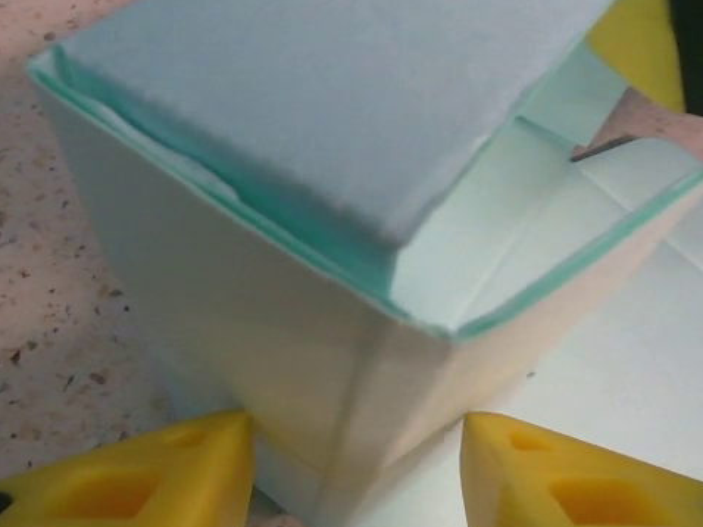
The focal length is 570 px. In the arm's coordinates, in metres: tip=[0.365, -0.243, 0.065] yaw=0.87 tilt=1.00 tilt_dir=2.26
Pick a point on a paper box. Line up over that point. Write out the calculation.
Paper box: pixel (318, 136)
Going straight down, the gripper lands at: (357, 440)
Gap right in the image ≈ -0.019 m
Gap up in the image ≈ 0.018 m
Image right, in the arm's axes = (cos(yaw), sin(yaw)) = (cos(0.87), sin(0.87)) = (0.645, 0.764)
Image up, in the arm's axes = (-sin(yaw), cos(yaw)) = (-0.764, 0.645)
Move = gap right × image right + gap up × image up = -0.019 × (0.645, 0.764) + 0.018 × (-0.764, 0.645) = (-0.026, -0.003) m
New position = tip + move = (0.365, -0.243) + (-0.026, -0.003) = (0.339, -0.246) m
Distance to move = √((-0.026)² + (-0.003)²) = 0.026 m
Lined up before moving (within 0.02 m)? 0.026 ≥ 0.02, so no
